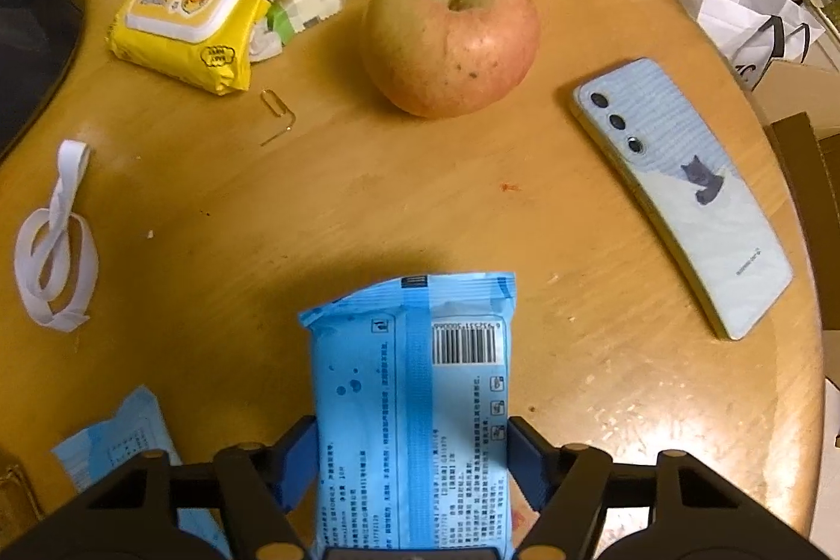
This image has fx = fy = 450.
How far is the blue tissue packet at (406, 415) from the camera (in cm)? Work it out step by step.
True span ≈ 5.8 cm
Opposite edges: (315, 415), (507, 417)
Span in the image = √((507 - 315)² + (417 - 415)²) = 192 px
Distance = focal length × true span / span in the image = 450 × 5.8 / 192 = 13.6 cm
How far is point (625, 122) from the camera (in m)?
0.193
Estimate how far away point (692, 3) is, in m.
0.251
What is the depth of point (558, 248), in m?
0.197
